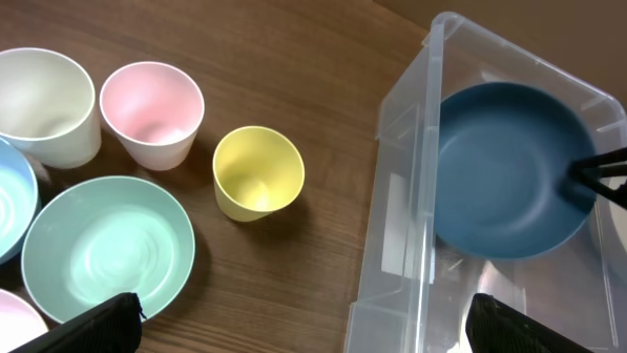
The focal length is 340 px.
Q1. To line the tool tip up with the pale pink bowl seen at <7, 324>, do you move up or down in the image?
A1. Down

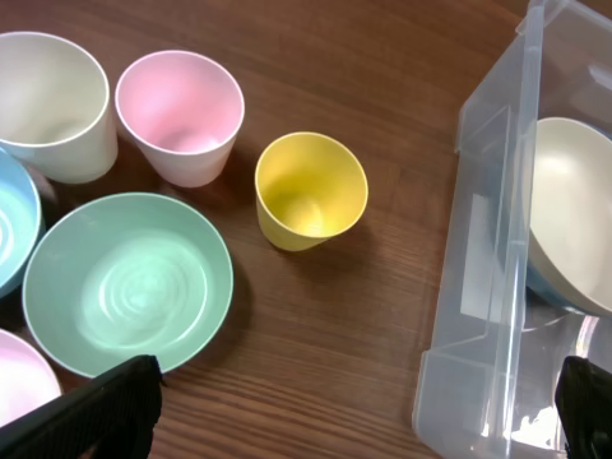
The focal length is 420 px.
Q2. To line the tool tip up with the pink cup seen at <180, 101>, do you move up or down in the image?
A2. Up

